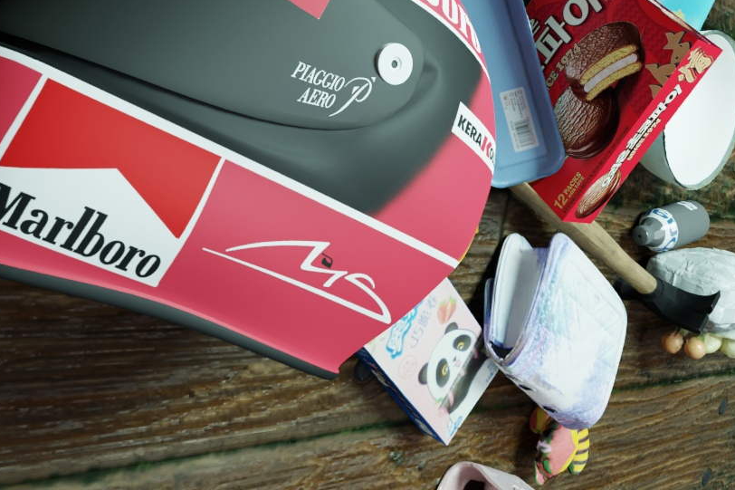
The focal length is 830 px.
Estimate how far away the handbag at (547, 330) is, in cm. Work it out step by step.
Edge pixels: (560, 232), (561, 425)
True span ~ 16.9 cm
Apparent span = sqrt((561 - 560)**2 + (425 - 232)**2) = 193 px
Distance from the camera = focal length * true span / apparent span = 830 * 16.9 / 193 = 72.7 cm
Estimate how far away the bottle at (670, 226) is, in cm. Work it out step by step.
Edge pixels: (632, 238), (708, 213)
True span ~ 8.4 cm
Apparent span = sqrt((708 - 632)**2 + (238 - 213)**2) = 80 px
Distance from the camera = focal length * true span / apparent span = 830 * 8.4 / 80 = 87.2 cm
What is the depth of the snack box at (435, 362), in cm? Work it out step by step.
Edge pixels: (366, 344), (450, 442)
True span ~ 10.2 cm
Apparent span = sqrt((450 - 366)**2 + (442 - 344)**2) = 129 px
Distance from the camera = focal length * true span / apparent span = 830 * 10.2 / 129 = 65.6 cm
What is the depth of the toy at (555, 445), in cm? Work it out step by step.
Edge pixels: (539, 406), (539, 485)
True span ~ 7.6 cm
Apparent span = 485 - 406 = 79 px
Distance from the camera = focal length * true span / apparent span = 830 * 7.6 / 79 = 79.8 cm
